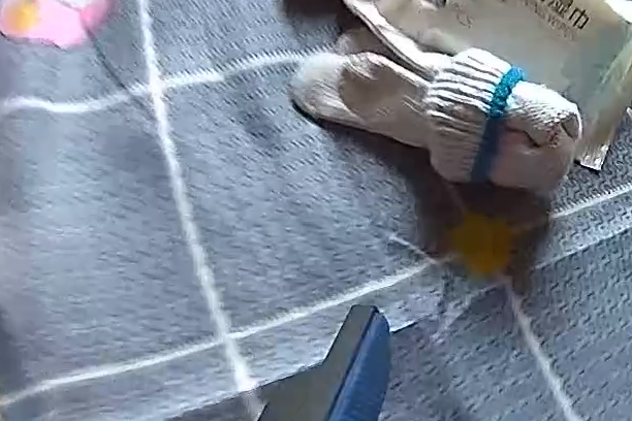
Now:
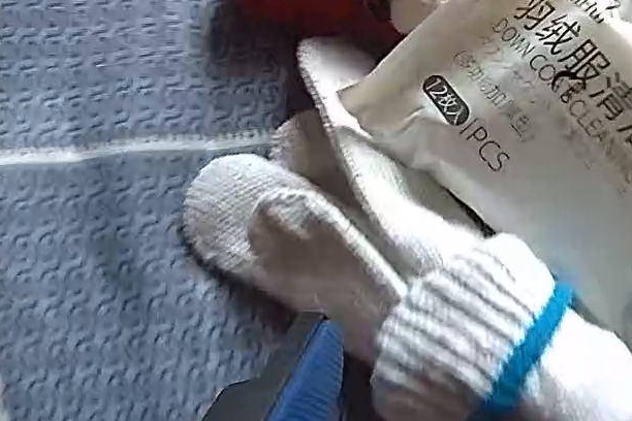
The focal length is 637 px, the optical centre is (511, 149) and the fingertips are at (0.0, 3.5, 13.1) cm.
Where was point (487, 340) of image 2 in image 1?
[481, 85]
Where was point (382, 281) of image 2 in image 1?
[418, 84]
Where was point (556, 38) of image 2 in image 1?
out of view
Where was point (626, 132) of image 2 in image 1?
out of view
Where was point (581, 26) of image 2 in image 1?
out of view
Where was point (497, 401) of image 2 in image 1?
[494, 112]
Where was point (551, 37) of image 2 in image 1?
out of view
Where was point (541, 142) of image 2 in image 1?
[488, 5]
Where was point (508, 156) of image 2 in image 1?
[472, 16]
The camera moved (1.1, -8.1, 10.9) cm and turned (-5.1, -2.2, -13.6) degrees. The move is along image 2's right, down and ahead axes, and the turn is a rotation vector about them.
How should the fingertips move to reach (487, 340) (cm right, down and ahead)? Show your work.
Match in image 1: (481, 85)
Lens distortion: small
With the camera's turn undone = (481, 85) rotated by (5.1, 2.2, 13.6) degrees = (528, 25)
Disparity in y = 25 − 340 = -315 px
Pixels from centre = 25 − 149 = -124 px
Depth = (focal length × move down − pixels from centre × move ahead) ÷ disparity = (637 × (-8.1) − (-124) × 10.9) ÷ (-315) = (-5159.7 − (-1351.6)) ÷ (-315) = -3808.1 ÷ (-315) = 12.1 cm
Right of the camera = (x − centre x) × depth ÷ focal length = (487 − 511) × 12.1 ÷ 637 = -0.5 cm
Down from the camera = (y − centre y) × depth ÷ focal length = (340 − 149) × 12.1 ÷ 637 = 3.6 cm
Offset = (right, down, depth) − fingertips = (-0.5, 3.6, 12.1) − (0.0, 3.5, 13.1) = (-0.5, 0.1, -1.0) cm
Would the fingertips close on that exact spot? yes
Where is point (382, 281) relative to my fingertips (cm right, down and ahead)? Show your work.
Match in image 1: (418, 84)
Lens distortion: small
With the camera's turn undone = (418, 84) rotated by (5.1, 2.2, 13.6) degrees = (466, 9)
Disparity in y = 9 − 281 = -272 px
Pixels from centre = 9 − 149 = -140 px
Depth = (focal length × move down − pixels from centre × move ahead) ÷ disparity = (637 × (-8.1) − (-140) × 10.9) ÷ (-272) = (-5159.7 − (-1526)) ÷ (-272) = -3633.7 ÷ (-272) = 13.4 cm
Right of the camera = (x − centre x) × depth ÷ focal length = (382 − 511) × 13.4 ÷ 637 = -2.7 cm
Down from the camera = (y − centre y) × depth ÷ focal length = (281 − 149) × 13.4 ÷ 637 = 2.8 cm
Offset = (right, down, depth) − fingertips = (-2.7, 2.8, 13.4) − (0.0, 3.5, 13.1) = (-2.7, -0.7, 0.3) cm
Would the fingertips close on that exact spot? maybe
